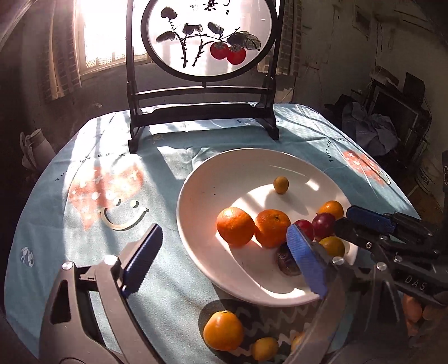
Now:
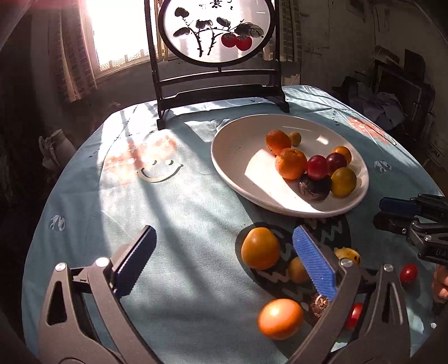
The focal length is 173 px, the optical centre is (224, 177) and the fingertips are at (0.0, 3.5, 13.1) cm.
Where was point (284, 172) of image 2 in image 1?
[262, 239]
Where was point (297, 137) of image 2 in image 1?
[284, 183]
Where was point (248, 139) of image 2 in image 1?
[226, 182]
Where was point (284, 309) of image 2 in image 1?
out of view
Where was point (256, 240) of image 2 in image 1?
[220, 325]
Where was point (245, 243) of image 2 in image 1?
[208, 326]
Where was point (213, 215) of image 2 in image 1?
[176, 285]
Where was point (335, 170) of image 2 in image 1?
[322, 238]
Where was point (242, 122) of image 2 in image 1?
[221, 160]
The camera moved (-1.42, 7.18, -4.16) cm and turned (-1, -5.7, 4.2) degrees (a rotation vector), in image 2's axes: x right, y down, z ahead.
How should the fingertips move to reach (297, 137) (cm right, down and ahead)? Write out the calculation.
Match in image 1: (284, 183)
Lens distortion: too large to triangulate
Depth ≈ 28.8 cm
Right of the camera ≈ 13.3 cm
Down from the camera ≈ -7.4 cm
From the fingertips = (right, down, depth) − fingertips = (13.3, -7.4, 28.8) − (0.0, 3.5, 13.1) = (13.3, -10.9, 15.7) cm
Would closing now pinch that exact spot? no
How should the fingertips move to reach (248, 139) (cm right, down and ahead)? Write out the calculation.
Match in image 1: (226, 182)
Lens distortion: small
Corrected for the turn = (226, 182) rotated by (1, 5.7, -4.2) degrees = (244, 178)
Parallax in y = 178 − 139 = 39 px
Pixels from centre = 178 − 177 = 1 px
Depth = (focal length × move down − pixels from centre × move ahead) / parallax = (173 × 7.18 − 1 × (-4.16)) / 39 = (1242.14 − (-4.16)) / 39 = 1246.3 / 39 = 32.0 cm
Right of the camera ≈ 4.6 cm
Down from the camera ≈ -7.3 cm
From the fingertips = (right, down, depth) − fingertips = (4.6, -7.3, 32.0) − (0.0, 3.5, 13.1) = (4.6, -10.8, 18.9) cm
Would closing now pinch that exact spot? no
